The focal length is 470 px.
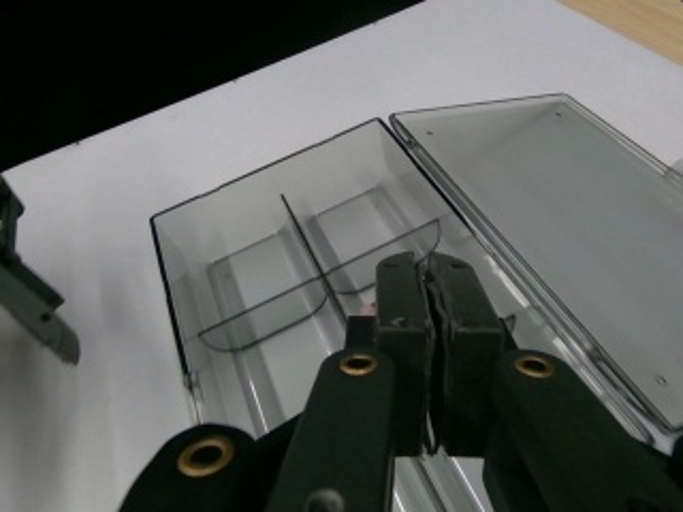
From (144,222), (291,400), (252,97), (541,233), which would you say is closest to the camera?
(291,400)

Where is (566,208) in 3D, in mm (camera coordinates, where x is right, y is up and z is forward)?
(116, 25, 231)

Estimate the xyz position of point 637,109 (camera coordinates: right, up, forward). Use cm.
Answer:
(17.7, 8.7, 26.4)

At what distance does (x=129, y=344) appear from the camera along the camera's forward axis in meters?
0.242

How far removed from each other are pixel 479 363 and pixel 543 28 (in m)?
0.346

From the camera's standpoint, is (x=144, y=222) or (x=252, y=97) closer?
(x=144, y=222)

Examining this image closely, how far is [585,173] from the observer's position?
242mm

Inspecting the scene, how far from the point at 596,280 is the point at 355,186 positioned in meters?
0.133

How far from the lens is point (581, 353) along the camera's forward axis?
0.469ft

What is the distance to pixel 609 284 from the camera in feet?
0.659

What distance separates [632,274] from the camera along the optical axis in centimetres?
20.1

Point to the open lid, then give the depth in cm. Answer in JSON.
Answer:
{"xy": [605, 246], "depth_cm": 21.3}

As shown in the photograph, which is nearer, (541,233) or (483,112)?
(541,233)

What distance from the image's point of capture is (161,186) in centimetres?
31.2

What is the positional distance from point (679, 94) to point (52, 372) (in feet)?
1.252

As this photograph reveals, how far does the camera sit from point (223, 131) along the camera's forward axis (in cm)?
33.6

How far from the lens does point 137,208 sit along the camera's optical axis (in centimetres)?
30.5

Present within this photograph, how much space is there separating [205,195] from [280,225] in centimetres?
4.7
